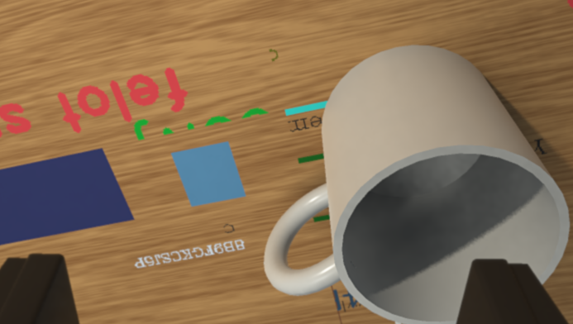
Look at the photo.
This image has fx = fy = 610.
In camera coordinates, the spot at <307, 243> has a depth of 31 cm.
The depth of the spot at <170, 83> is 26 cm.
In camera coordinates, the mug at <424, 201> has a depth of 29 cm.
Subtracting the depth of the spot at <504, 67> from that of the spot at <306, 250> gives 5 cm.
Weighing the spot at <403, 316> against the spot at <175, 304> for camera distance, the nearer is the spot at <403, 316>.
Measured point to point, the spot at <170, 83> and the mug at <424, 201> are 13 cm apart.
